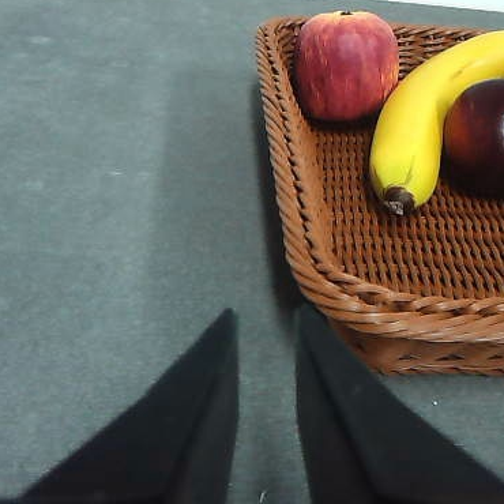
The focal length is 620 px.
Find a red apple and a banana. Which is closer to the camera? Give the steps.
Red apple: pixel (346, 67), depth ≈ 37.9 cm
Banana: pixel (407, 136), depth ≈ 33.7 cm
Comparison: 33.7 < 37.9
Closer to the camera: banana
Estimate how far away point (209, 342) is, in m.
0.10
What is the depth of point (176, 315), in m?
0.27
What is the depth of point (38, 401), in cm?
23.1
